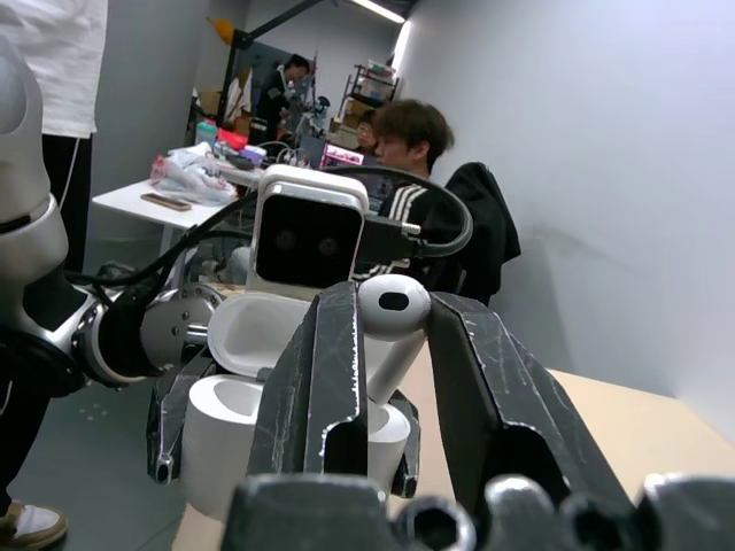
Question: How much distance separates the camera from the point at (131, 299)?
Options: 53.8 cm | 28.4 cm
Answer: 28.4 cm

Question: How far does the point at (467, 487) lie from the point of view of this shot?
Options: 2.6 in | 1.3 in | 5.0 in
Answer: 2.6 in

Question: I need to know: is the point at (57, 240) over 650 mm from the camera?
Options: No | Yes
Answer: No

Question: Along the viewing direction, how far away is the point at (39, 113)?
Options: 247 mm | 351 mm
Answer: 247 mm

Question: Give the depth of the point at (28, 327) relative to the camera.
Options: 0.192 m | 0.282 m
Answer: 0.282 m

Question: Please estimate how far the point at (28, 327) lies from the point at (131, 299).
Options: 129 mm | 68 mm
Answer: 68 mm

